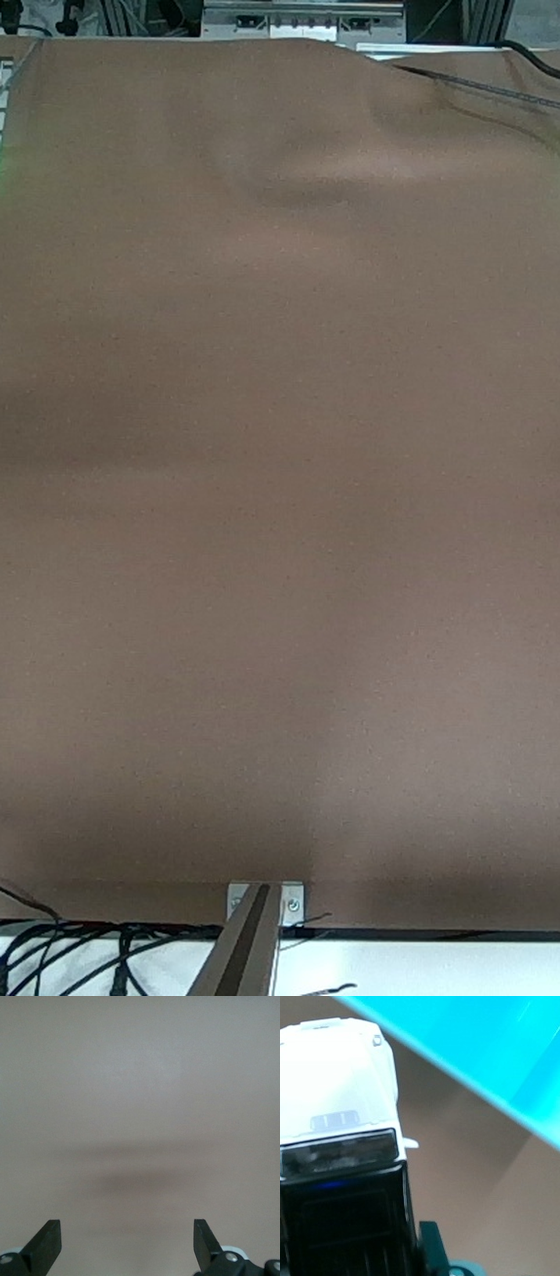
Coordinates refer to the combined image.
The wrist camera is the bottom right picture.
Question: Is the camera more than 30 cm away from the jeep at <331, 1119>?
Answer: no

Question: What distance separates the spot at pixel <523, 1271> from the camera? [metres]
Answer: 0.452 m

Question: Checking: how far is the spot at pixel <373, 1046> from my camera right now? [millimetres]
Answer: 134 mm

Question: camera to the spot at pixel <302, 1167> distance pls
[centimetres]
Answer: 12.1 cm

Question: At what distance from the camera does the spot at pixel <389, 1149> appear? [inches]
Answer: 5.0 in

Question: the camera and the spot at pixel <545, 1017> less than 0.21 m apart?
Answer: no

